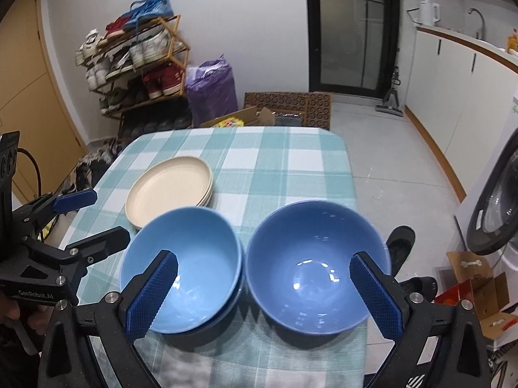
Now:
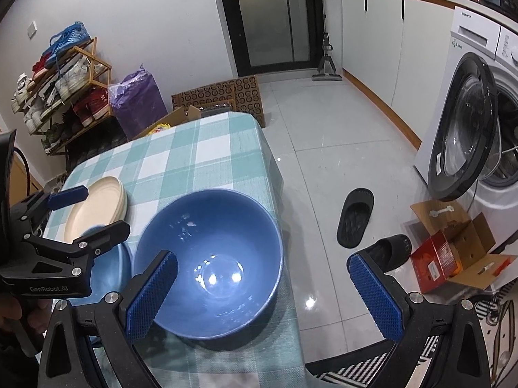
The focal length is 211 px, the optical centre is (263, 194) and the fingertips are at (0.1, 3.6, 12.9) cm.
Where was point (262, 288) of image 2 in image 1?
[348, 305]
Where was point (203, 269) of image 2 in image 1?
[295, 270]
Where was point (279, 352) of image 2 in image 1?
[346, 356]
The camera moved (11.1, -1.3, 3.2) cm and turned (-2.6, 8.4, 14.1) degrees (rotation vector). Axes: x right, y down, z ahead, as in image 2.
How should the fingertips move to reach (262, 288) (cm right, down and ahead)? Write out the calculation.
Match in image 1: (348, 305)
Lens distortion: too large to triangulate
Depth ≈ 20.7 cm
Right of the camera ≈ -0.1 cm
Down from the camera ≈ 9.9 cm
Offset = (right, down, depth) - fingertips = (-0.1, 9.9, 20.7) - (0.1, 3.6, 12.9) = (-0.2, 6.3, 7.8) cm
Between the fingers? no
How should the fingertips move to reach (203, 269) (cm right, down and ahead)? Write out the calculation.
Match in image 1: (295, 270)
Lens distortion: too large to triangulate
Depth ≈ 26.5 cm
Right of the camera ≈ -8.1 cm
Down from the camera ≈ 10.2 cm
Offset = (right, down, depth) - fingertips = (-8.1, 10.2, 26.5) - (0.1, 3.6, 12.9) = (-8.2, 6.6, 13.6) cm
Between the fingers? no
